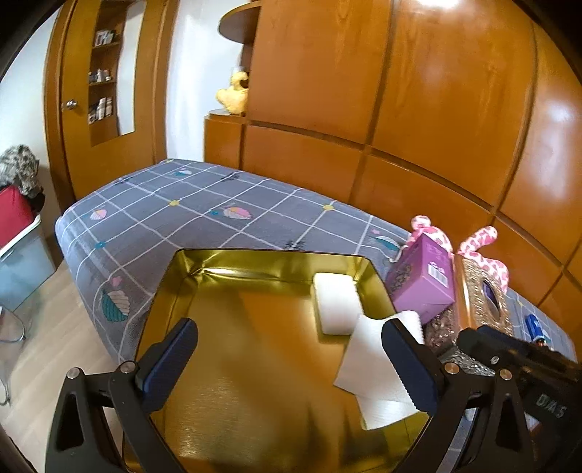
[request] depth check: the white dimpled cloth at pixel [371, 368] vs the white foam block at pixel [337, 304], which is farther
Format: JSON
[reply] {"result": "white foam block"}
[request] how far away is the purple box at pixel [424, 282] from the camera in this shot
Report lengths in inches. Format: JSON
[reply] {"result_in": 8.6}
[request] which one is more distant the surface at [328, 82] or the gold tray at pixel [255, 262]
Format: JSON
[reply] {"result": "surface at [328, 82]"}
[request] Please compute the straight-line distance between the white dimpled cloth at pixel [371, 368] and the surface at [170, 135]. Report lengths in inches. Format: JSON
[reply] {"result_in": 79.6}
